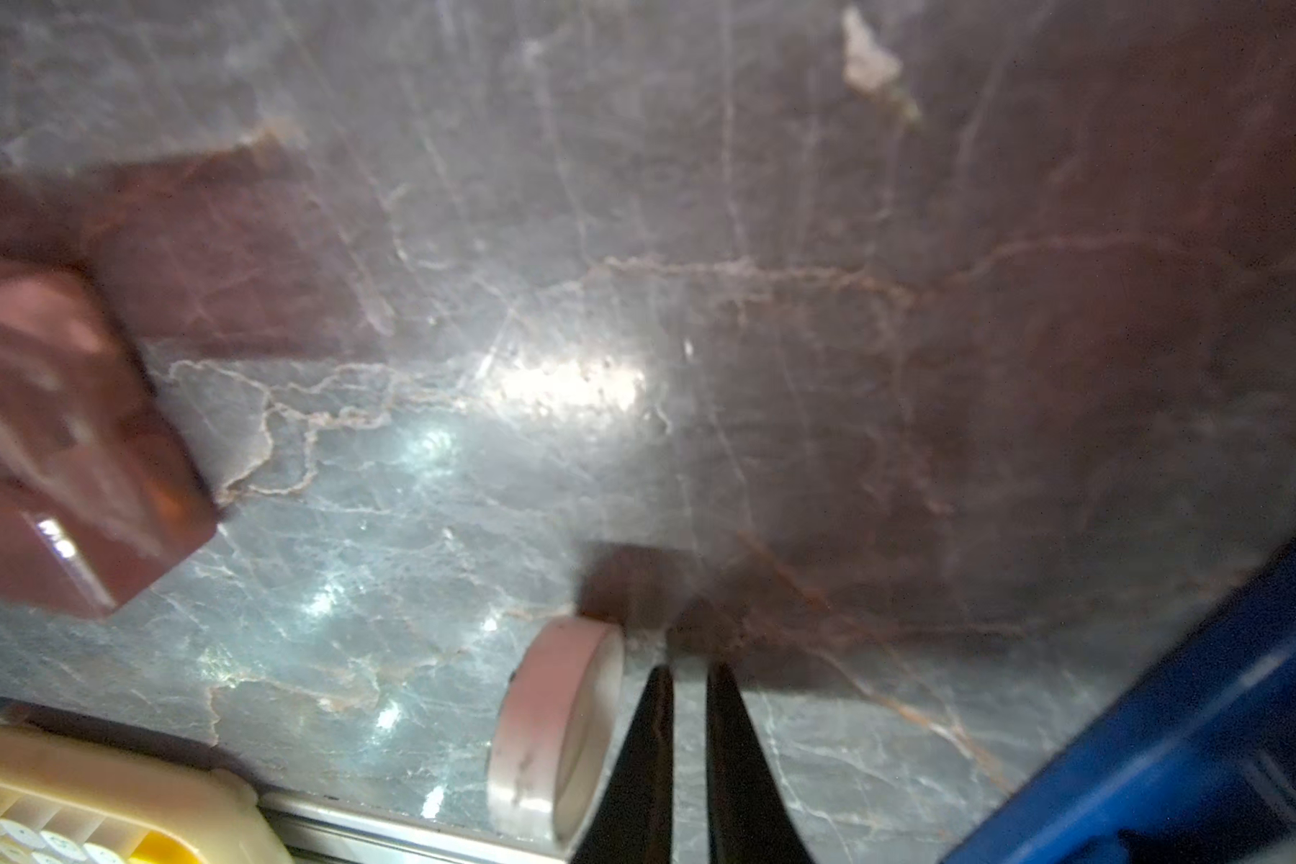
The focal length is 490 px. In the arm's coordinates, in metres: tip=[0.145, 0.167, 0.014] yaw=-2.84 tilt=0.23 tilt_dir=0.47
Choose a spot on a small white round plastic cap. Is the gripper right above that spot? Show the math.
Small white round plastic cap: pixel (549, 745)
Going straight down, the gripper lands at: (684, 668)
Offset right in the image ≈ -0.016 m
Offset up in the image ≈ 0.011 m (measured in the arm's xy plane; from this camera angle, the point appears below the landing spot)
Image right, in the arm's axes = (cos(yaw), sin(yaw)) = (cos(-2.84), sin(-2.84)) = (-0.955, -0.297)
Image up, in the arm's axes = (-sin(yaw), cos(yaw)) = (0.297, -0.955)
Move = offset right × image right + offset up × image up = -0.016 × (-0.955, -0.297) + 0.011 × (0.297, -0.955) = (0.019, -0.006) m
Goal = tip + move = (0.145, 0.167) + (0.019, -0.006) = (0.164, 0.161) m
Distance to move = √(0.019² + (-0.006)²) = 0.01992 m
Lined up (within 0.02 m)? 0.01992 < 0.02, so yes
